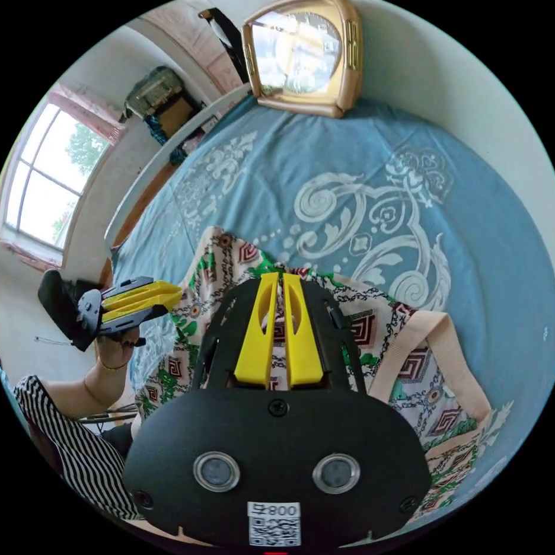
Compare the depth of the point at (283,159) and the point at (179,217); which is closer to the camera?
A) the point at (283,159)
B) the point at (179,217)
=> A)
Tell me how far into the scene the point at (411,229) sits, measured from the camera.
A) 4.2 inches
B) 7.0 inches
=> B)
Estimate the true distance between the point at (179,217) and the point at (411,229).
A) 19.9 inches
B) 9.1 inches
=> A)
